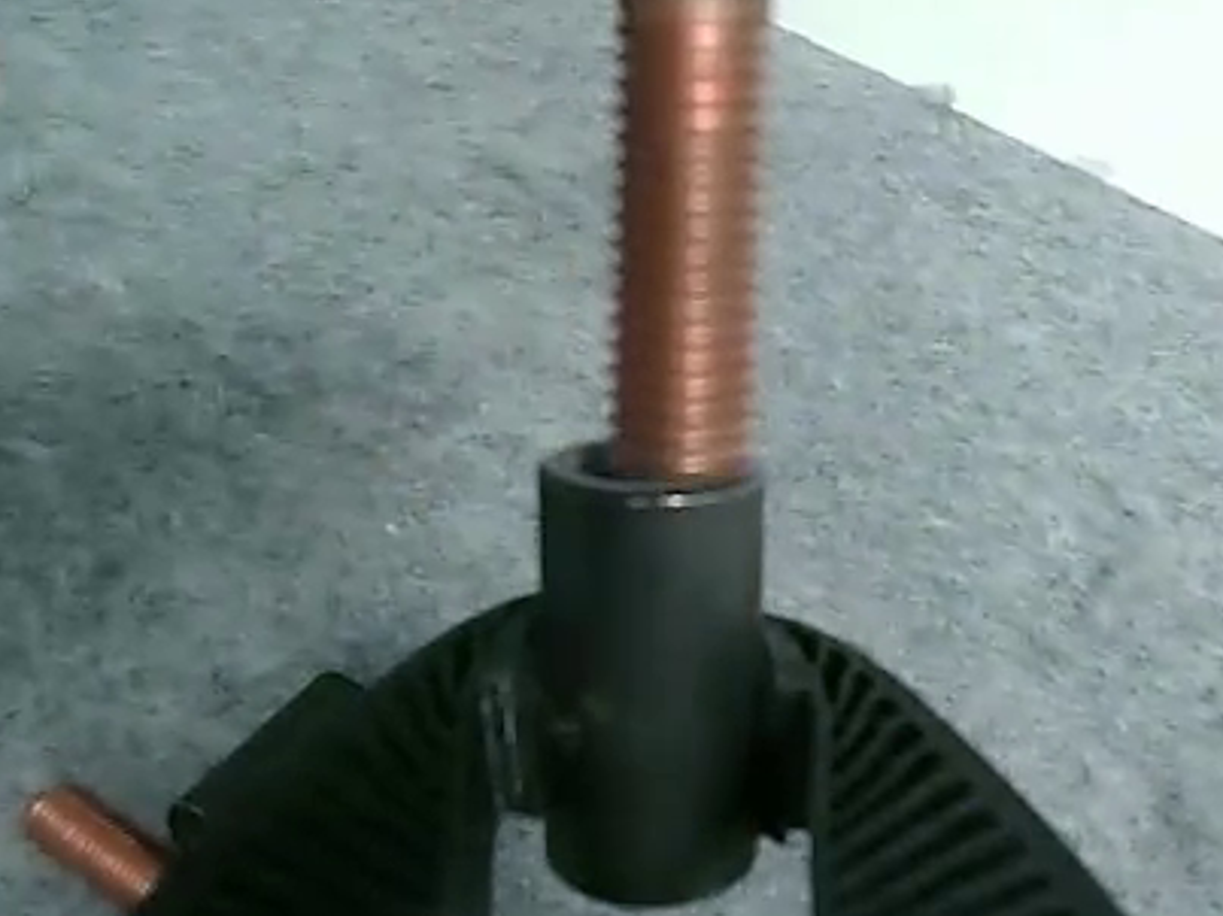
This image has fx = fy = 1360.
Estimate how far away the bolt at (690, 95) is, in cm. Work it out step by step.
Physical size ≈ 1.2 cm
Edge pixels: (625, 94), (761, 98)
Size in pixels = sqrt((761 - 625)^2 + (98 - 94)^2) = 136 px
Distance = focal length * physical size / size in pixels = 1360 * 1.2 / 136 = 12.0 cm
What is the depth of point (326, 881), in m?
0.09
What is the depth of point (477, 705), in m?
0.11
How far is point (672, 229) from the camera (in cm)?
11.0
